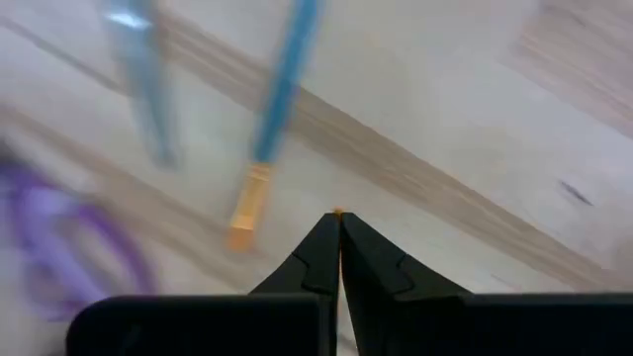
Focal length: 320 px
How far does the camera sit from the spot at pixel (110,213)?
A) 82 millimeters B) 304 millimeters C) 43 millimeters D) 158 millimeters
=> D)
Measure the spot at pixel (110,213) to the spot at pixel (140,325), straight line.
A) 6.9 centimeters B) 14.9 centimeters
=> B)
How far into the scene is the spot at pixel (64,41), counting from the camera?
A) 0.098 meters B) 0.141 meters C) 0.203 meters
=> B)
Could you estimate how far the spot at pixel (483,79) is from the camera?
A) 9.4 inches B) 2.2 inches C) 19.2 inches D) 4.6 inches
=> D)
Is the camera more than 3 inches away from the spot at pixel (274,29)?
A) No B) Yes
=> B)
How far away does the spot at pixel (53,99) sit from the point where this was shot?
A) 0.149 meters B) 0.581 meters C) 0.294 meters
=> A)
